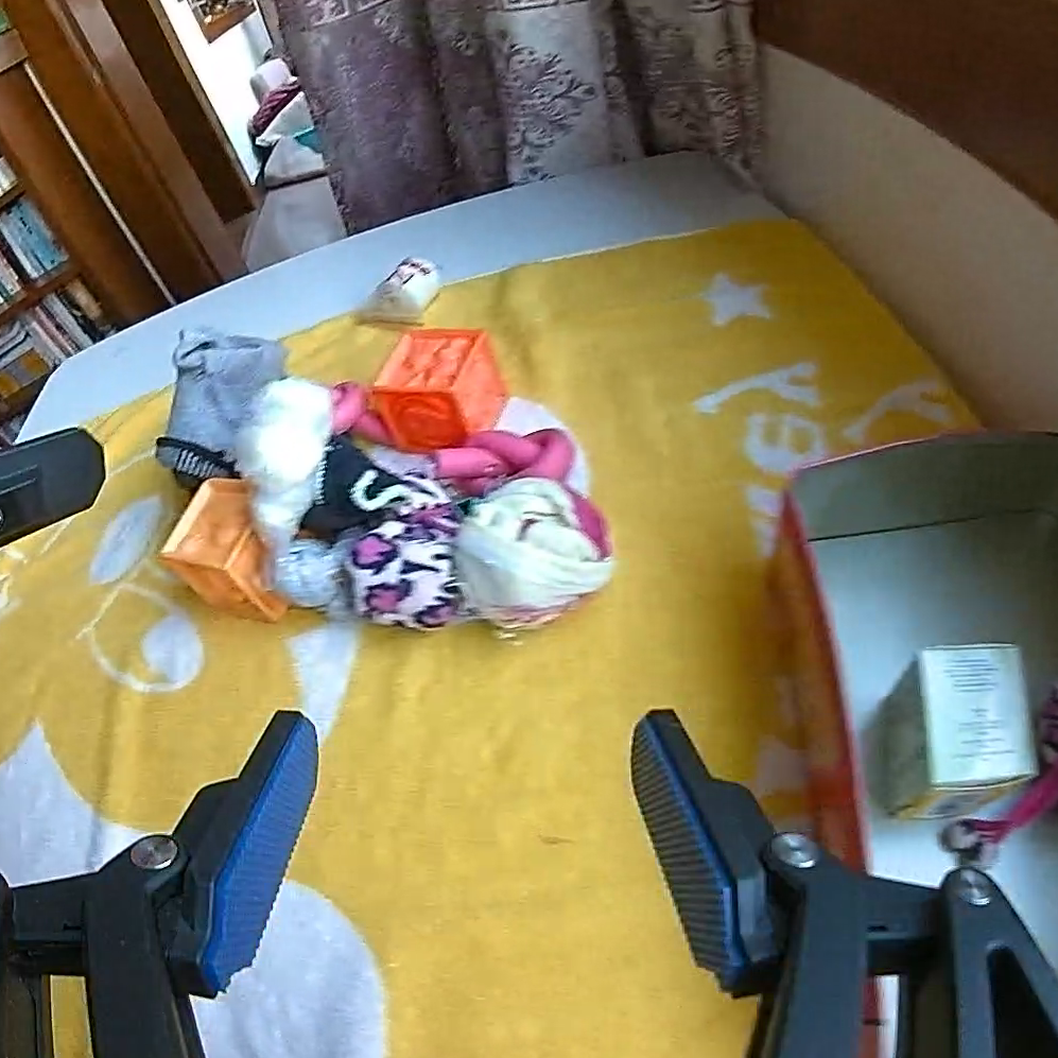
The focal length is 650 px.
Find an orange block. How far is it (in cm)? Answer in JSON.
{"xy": [440, 393], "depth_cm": 32.5}
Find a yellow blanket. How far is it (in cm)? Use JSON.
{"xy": [475, 1010], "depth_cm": 19.6}
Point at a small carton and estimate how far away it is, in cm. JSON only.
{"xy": [959, 738], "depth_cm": 16.3}
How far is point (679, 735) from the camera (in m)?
0.104
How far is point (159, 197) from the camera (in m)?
1.292
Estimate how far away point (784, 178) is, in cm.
42.4
